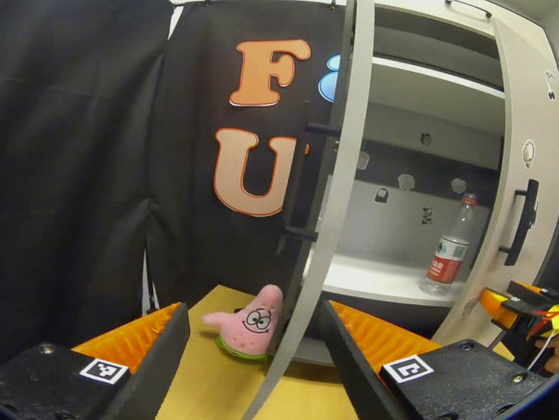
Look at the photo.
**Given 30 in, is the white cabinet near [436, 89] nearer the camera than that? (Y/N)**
Y.

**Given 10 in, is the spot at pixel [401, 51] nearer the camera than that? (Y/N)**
N.

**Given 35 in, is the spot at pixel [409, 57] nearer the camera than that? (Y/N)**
Y.

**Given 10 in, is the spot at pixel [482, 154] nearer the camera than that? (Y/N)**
N.

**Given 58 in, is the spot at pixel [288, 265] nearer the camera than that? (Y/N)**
Y.

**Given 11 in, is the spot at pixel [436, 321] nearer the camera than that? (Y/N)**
N.

